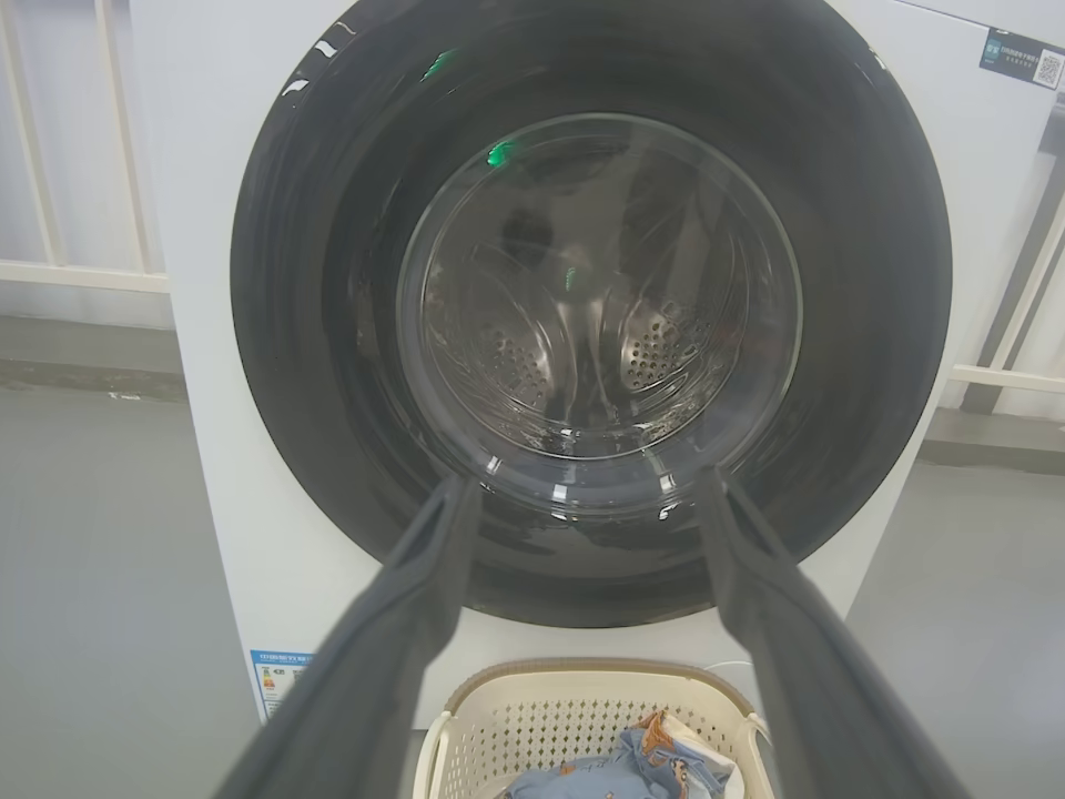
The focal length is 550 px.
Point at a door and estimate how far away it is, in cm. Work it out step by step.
Position in the image: (847, 332)
Opposite edges: (234, 314), (947, 314)
Apparent span = 947 − 234 = 713 px
Real span ≈ 46.3 cm
Depth = focal length × real span ÷ apparent span = 550 × 46.3 ÷ 713 = 35.7 cm
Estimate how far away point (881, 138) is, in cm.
31.7
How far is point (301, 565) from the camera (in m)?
0.452
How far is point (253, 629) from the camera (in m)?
0.476
